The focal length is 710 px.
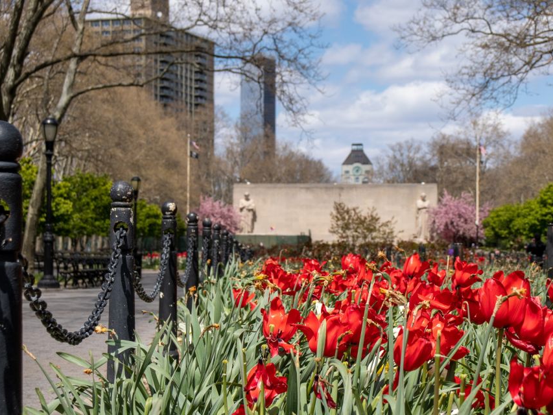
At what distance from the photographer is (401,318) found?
4.13 metres

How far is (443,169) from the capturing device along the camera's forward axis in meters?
70.9

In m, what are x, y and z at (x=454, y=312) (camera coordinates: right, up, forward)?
(0.72, -0.42, 2.87)

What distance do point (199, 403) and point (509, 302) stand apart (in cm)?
128

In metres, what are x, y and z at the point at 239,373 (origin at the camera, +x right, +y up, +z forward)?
(-0.17, -0.75, 3.22)

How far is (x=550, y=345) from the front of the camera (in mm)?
1796

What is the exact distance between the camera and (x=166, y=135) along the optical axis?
56.8m

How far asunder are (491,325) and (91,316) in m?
1.95

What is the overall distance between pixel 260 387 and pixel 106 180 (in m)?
35.4

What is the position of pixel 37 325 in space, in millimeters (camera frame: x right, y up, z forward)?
(-3145, -1556, 9445)

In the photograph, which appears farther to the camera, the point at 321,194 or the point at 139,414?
the point at 321,194

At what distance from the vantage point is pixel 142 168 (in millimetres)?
48221

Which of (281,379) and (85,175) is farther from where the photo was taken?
(85,175)

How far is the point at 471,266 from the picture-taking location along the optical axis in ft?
10.7

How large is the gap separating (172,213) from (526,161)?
6270cm

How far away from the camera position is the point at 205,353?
133 inches

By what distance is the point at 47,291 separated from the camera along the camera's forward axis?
53.5ft

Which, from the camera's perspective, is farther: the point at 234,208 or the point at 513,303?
the point at 234,208

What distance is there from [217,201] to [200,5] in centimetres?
4282

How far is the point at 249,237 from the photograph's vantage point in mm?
39687

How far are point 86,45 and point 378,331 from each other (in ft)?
98.0

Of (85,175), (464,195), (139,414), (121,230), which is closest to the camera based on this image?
(139,414)

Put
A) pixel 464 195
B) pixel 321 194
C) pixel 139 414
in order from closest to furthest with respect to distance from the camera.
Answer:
pixel 139 414 → pixel 321 194 → pixel 464 195
